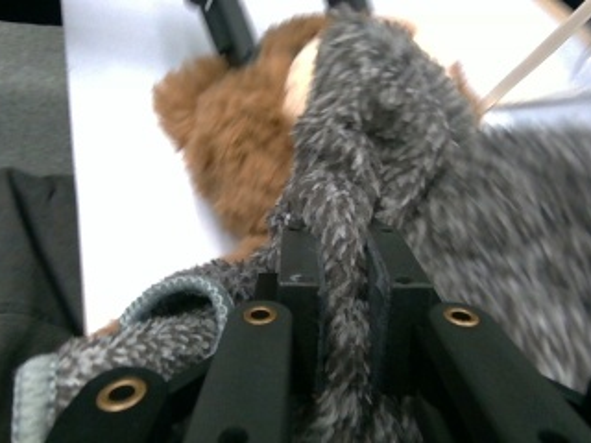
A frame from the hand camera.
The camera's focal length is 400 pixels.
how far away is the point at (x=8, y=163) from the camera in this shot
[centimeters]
102.8 centimeters or so.
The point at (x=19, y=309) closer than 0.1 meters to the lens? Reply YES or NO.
NO.
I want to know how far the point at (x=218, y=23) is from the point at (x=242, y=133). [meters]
Roughly 0.047 meters.
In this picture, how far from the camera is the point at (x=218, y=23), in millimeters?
That's 164 millimeters.
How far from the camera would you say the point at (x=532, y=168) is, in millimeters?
Maybe 107 millimeters.
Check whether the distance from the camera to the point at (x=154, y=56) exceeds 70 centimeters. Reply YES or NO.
NO.
